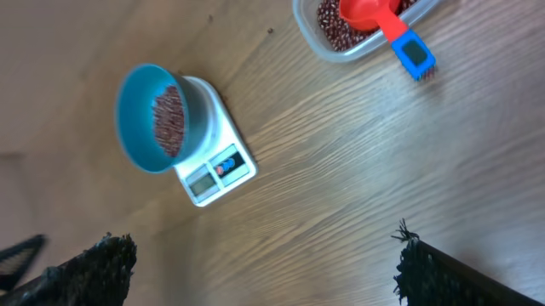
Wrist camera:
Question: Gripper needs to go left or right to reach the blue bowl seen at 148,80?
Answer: left

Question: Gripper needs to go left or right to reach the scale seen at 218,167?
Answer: left

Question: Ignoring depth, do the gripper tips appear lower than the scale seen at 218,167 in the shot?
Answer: yes

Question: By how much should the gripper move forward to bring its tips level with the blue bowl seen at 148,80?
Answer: 39.3 cm

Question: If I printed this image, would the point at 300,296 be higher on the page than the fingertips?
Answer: no

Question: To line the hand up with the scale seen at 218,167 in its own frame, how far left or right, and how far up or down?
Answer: left 9.1 cm; down 14.9 cm

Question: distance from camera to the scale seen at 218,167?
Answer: 47.4 cm

